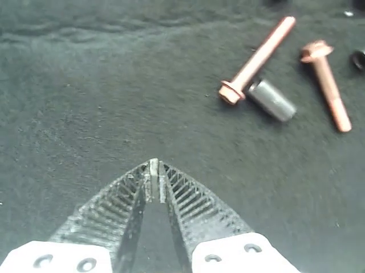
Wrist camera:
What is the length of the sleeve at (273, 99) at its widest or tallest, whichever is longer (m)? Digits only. 0.039
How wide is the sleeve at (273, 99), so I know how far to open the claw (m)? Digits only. 0.018
